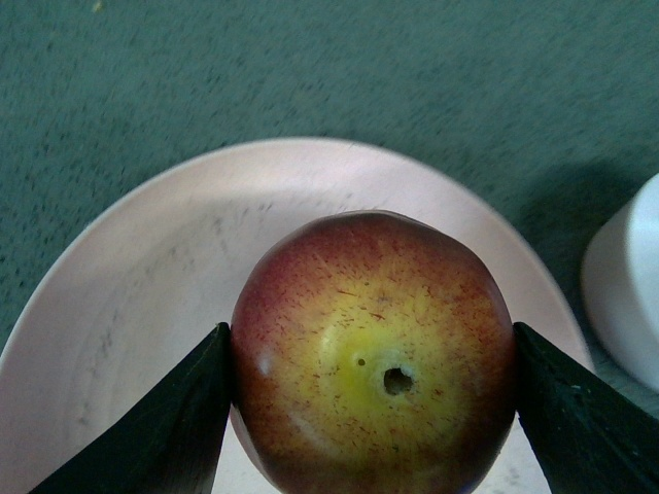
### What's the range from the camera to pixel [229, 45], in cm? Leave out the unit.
24.1

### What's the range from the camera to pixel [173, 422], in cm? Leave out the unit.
6.9

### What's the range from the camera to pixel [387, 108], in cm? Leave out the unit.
23.6

